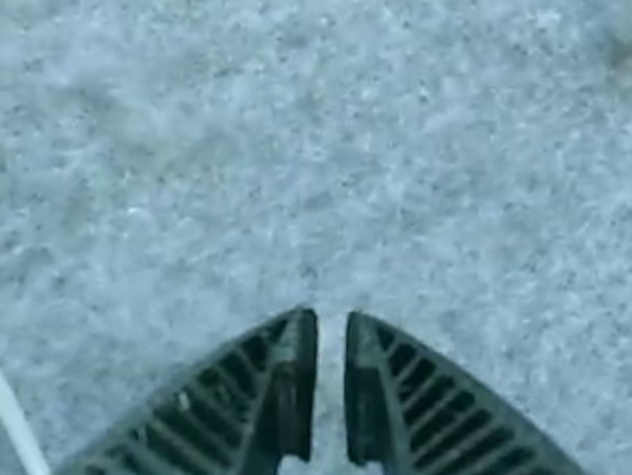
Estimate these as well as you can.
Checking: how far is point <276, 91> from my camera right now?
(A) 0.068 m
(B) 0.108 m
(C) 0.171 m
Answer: (C) 0.171 m
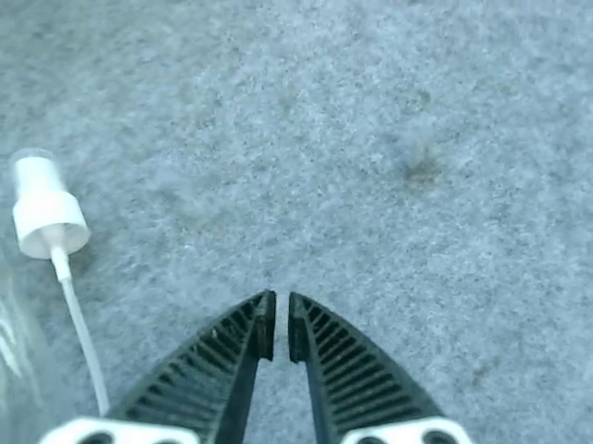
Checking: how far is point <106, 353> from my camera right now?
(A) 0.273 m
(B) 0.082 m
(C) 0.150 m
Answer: (C) 0.150 m
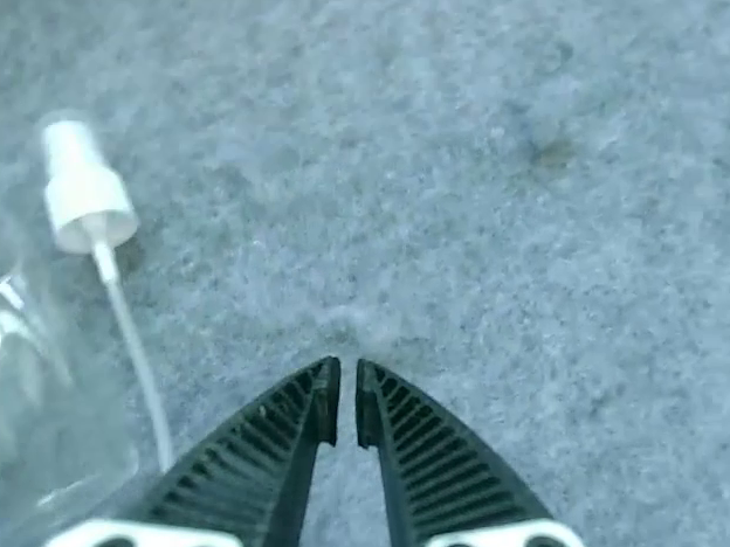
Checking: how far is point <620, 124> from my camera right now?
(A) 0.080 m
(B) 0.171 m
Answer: (B) 0.171 m
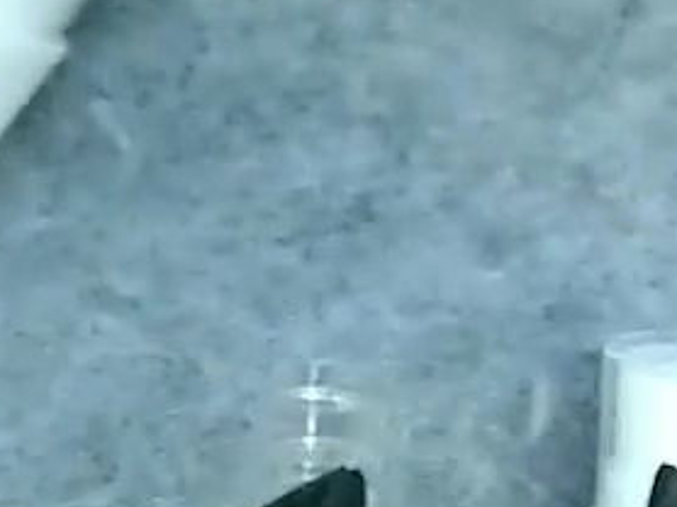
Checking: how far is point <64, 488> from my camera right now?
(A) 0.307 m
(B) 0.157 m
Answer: (B) 0.157 m
